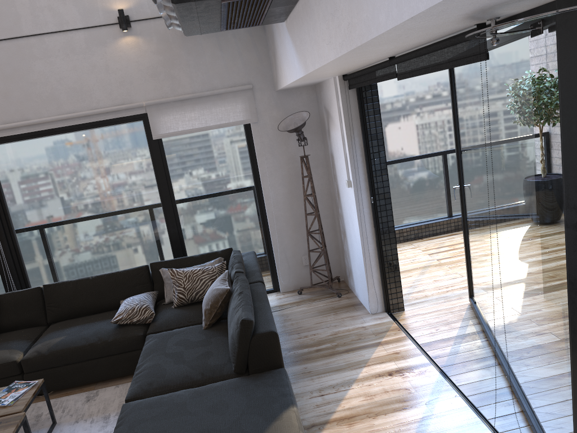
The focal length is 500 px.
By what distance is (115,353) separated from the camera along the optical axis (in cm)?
393

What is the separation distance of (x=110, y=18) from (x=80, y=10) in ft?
0.87

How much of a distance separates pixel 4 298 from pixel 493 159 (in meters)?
4.19

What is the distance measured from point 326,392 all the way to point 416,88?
39623 millimetres

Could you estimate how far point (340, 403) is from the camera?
3.18 metres

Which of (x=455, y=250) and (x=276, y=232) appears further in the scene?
(x=455, y=250)

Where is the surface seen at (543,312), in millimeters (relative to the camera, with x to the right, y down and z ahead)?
(1163, 401, 2279)

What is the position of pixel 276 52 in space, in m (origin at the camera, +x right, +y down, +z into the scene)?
(-0.10, -1.47, 4.30)

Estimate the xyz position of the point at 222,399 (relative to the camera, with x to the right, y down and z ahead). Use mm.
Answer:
(-363, 970, 2766)

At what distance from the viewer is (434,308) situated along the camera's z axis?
4.39 metres

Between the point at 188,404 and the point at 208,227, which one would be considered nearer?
the point at 188,404

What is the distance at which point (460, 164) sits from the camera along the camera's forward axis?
405cm

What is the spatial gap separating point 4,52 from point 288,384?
3.91 metres

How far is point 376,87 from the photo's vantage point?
13.2 ft

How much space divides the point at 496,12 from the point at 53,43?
4143 millimetres

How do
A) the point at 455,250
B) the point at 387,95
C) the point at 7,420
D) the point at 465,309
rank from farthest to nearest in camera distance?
1. the point at 387,95
2. the point at 455,250
3. the point at 465,309
4. the point at 7,420

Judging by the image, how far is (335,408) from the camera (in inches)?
124

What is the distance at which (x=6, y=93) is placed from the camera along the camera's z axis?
15.0 feet

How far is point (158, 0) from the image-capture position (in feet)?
8.58

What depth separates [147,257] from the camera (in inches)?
202

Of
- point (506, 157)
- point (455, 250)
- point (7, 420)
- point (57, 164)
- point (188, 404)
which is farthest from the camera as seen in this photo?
point (455, 250)

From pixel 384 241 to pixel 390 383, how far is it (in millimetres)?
1346

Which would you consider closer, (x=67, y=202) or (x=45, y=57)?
(x=45, y=57)
